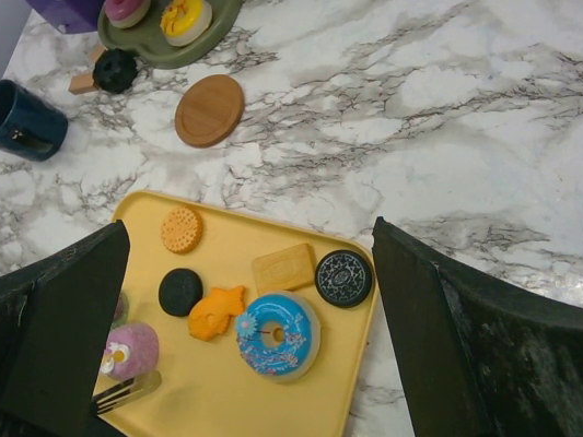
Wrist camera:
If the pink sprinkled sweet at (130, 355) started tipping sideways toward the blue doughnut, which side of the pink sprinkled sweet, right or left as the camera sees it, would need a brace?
right
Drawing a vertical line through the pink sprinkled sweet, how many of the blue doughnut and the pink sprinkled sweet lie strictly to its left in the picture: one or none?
none
